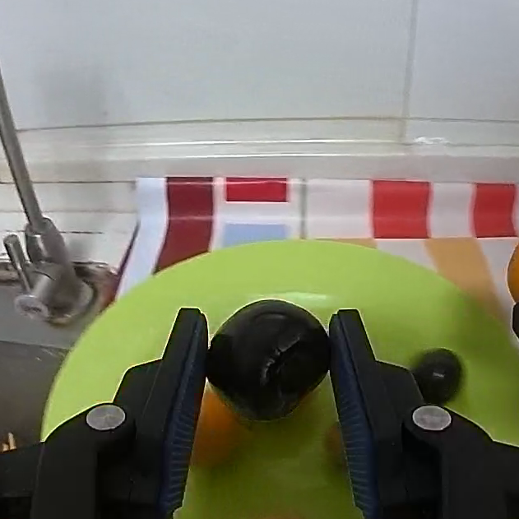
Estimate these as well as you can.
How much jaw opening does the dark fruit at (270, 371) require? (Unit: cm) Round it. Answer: I'd estimate 3 cm.
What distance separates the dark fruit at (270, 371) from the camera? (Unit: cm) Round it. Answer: Looks like 11 cm.
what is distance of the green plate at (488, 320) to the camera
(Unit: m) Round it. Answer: Somewhere near 0.23 m.
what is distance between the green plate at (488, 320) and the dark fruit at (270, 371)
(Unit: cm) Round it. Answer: Close to 17 cm.
